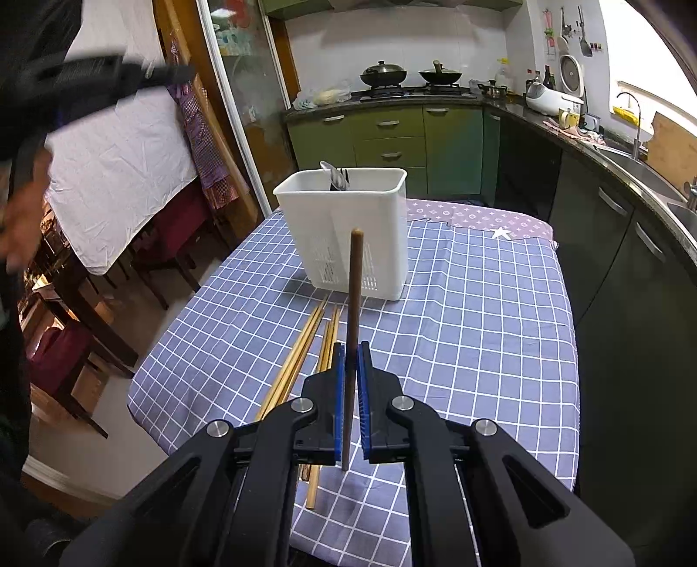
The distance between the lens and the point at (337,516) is 18 cm.
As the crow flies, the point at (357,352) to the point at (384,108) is 171 cm.
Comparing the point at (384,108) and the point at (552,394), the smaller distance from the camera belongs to the point at (552,394).
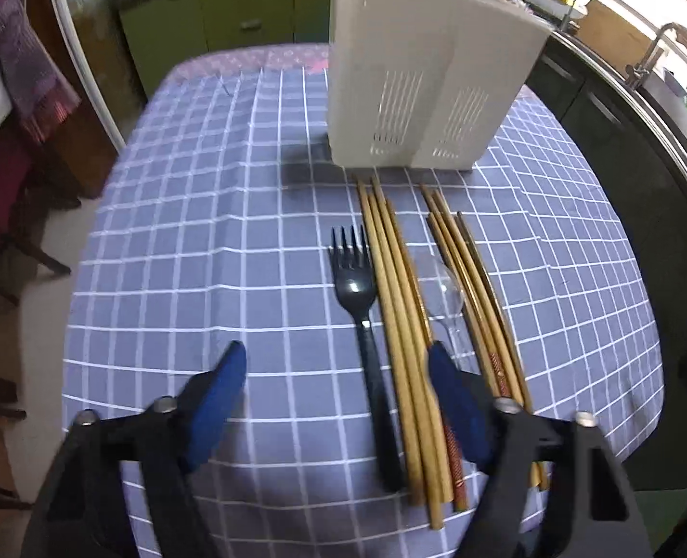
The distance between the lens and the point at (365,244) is 21 cm.
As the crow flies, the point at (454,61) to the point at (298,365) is 21 cm.
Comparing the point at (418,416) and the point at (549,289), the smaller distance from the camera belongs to the point at (418,416).
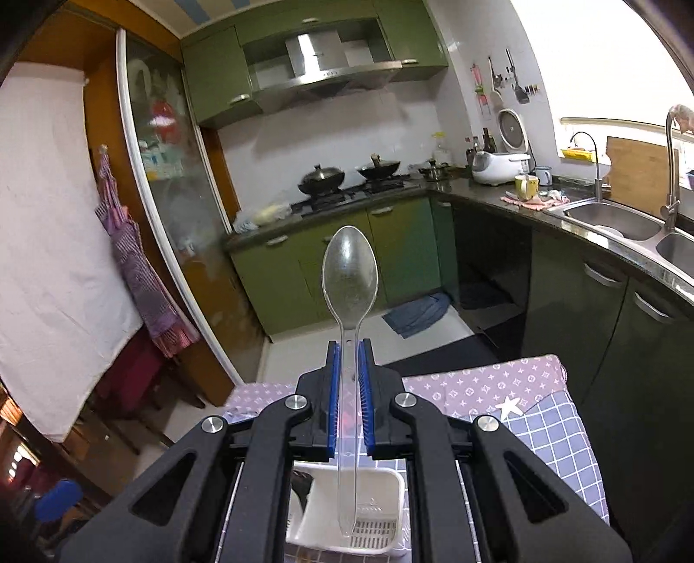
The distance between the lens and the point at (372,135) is 182 cm.
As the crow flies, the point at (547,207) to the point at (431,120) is 154 cm.
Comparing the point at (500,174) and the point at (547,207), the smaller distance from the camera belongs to the point at (547,207).
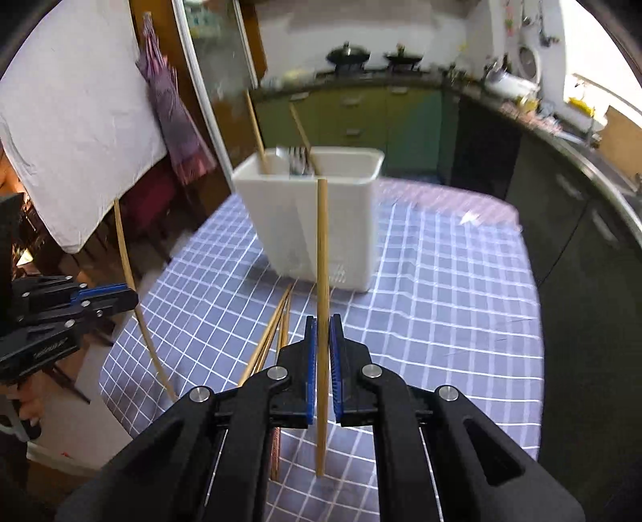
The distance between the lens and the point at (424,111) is 132 cm.
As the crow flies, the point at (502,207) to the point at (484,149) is 81 cm.
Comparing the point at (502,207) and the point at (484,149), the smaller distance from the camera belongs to the point at (502,207).
